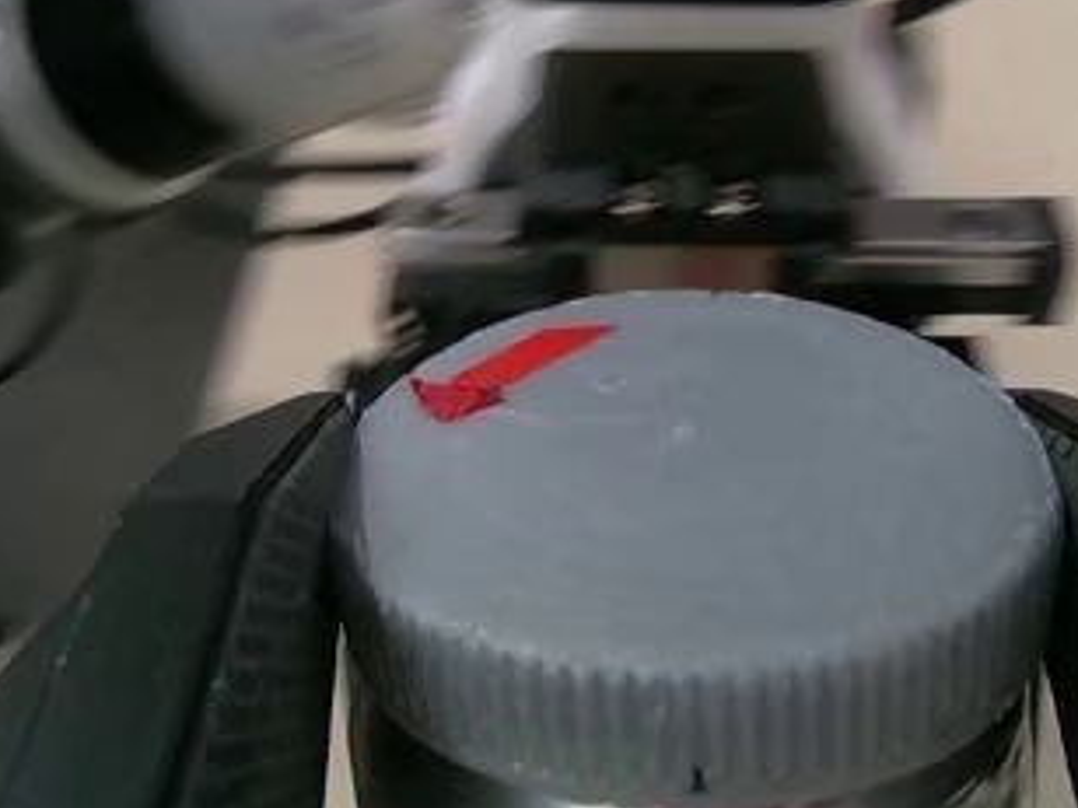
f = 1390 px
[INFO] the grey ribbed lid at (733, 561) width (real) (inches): 1.7
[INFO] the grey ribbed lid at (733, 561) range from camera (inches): 3.2
